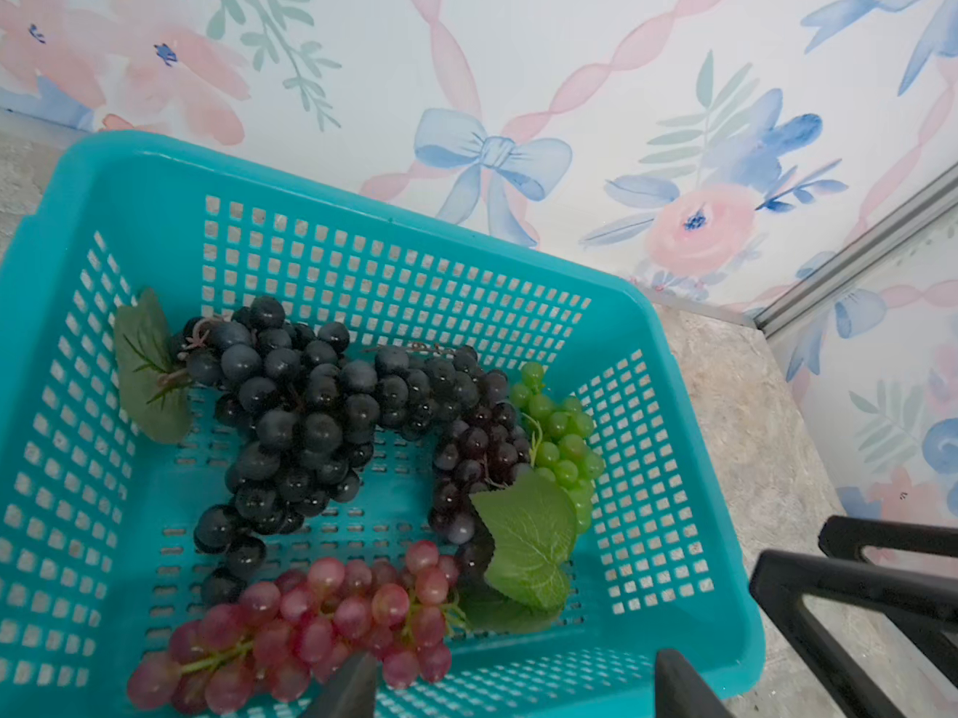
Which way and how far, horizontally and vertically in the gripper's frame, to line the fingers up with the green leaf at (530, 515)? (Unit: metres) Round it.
right by 0.01 m, down by 0.10 m

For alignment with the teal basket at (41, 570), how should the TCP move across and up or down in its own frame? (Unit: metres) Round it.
left by 0.17 m, down by 0.04 m

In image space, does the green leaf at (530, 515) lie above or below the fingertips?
above

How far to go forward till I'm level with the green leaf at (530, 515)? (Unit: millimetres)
162 mm

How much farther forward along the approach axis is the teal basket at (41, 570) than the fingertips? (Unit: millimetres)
66 mm

